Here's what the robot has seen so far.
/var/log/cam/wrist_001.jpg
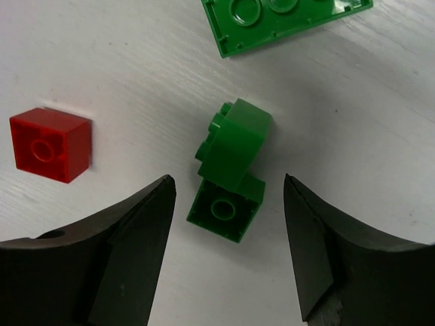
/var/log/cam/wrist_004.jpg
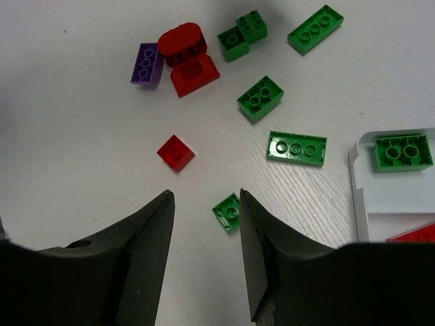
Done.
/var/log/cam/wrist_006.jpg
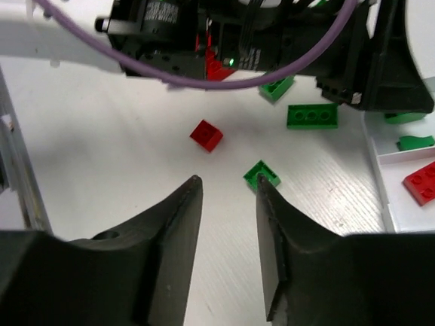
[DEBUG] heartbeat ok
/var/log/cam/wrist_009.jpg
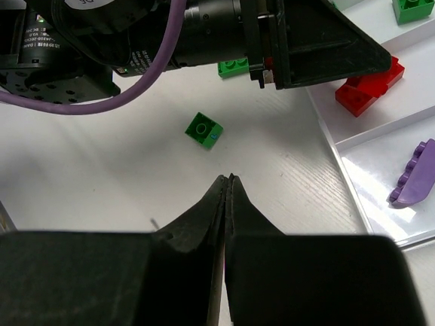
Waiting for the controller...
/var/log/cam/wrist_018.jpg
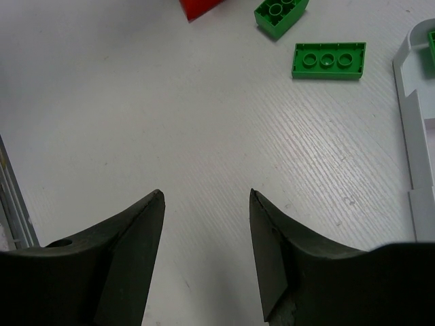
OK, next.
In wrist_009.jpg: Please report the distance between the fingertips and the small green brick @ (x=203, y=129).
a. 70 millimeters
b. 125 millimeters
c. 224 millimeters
c
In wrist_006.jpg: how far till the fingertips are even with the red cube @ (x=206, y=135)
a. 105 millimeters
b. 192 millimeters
b
